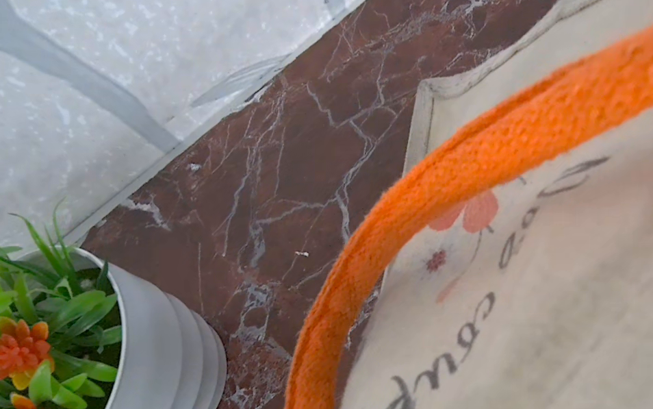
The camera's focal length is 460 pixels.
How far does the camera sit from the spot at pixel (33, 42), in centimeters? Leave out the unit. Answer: 39.6
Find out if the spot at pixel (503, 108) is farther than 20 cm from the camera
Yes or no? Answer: No.
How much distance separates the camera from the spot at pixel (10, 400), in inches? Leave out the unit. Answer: 9.8
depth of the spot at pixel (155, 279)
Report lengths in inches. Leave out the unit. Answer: 16.9
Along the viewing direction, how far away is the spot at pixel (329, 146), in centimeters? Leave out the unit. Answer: 40.4
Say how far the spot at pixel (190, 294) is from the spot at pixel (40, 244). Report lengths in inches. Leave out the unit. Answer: 5.7
